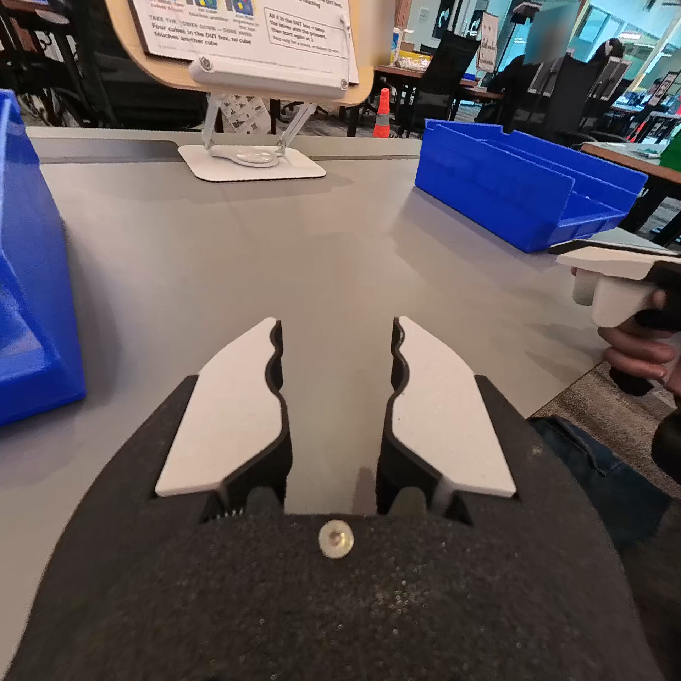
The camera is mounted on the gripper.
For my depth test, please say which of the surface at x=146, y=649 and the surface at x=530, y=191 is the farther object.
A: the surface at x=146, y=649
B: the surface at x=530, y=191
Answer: B
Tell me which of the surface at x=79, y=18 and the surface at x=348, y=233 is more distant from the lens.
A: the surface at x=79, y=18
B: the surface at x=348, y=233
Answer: A
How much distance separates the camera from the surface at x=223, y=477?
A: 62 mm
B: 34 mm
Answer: A
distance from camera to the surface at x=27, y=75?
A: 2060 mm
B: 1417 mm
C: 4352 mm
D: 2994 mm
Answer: B
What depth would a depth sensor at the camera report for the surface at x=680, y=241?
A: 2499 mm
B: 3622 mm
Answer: A
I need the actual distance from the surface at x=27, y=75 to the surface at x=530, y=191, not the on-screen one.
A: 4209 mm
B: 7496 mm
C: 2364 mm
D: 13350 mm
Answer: C
